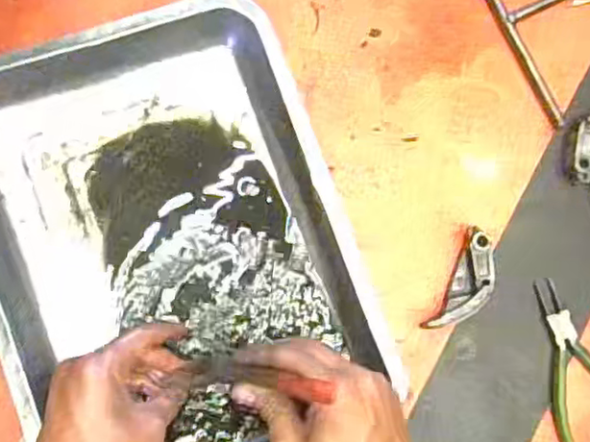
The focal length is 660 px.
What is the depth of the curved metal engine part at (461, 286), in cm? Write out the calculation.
Opposite edges: (479, 227), (430, 329)
Physical size ≈ 8.9 cm
Apparent size = √((479 - 430)² + (329 - 227)²) = 113 px
Distance = focal length × physical size / apparent size = 660 × 8.9 / 113 = 52.0 cm
